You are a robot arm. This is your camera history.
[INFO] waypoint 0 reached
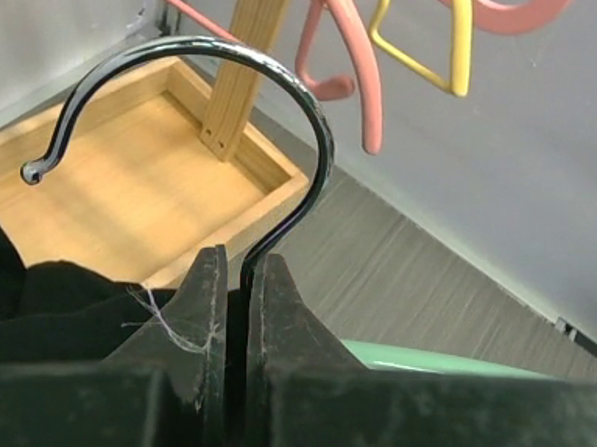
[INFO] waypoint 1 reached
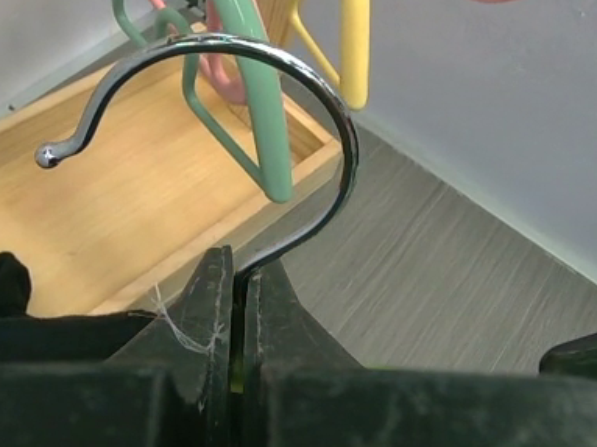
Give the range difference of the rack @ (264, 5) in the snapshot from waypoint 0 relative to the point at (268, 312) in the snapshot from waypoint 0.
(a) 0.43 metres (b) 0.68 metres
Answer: (a) 0.43 metres
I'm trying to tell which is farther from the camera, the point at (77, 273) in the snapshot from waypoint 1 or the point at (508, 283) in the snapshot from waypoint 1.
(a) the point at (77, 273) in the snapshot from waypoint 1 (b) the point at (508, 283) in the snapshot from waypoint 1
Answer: (b) the point at (508, 283) in the snapshot from waypoint 1
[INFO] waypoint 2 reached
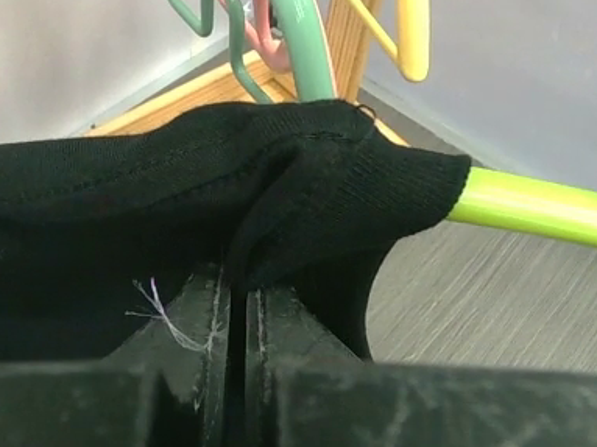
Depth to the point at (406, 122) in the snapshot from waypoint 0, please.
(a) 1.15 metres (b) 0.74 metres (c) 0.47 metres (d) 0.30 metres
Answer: (b) 0.74 metres
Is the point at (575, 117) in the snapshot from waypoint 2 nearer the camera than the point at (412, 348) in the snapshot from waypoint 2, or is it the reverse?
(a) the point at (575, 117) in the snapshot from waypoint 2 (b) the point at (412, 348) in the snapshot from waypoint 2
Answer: (b) the point at (412, 348) in the snapshot from waypoint 2
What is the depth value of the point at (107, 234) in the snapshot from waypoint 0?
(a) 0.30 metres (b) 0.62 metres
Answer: (b) 0.62 metres
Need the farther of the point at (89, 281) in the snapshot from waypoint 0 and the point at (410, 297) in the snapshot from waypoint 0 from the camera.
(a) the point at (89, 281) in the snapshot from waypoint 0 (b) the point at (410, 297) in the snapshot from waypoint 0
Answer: (b) the point at (410, 297) in the snapshot from waypoint 0
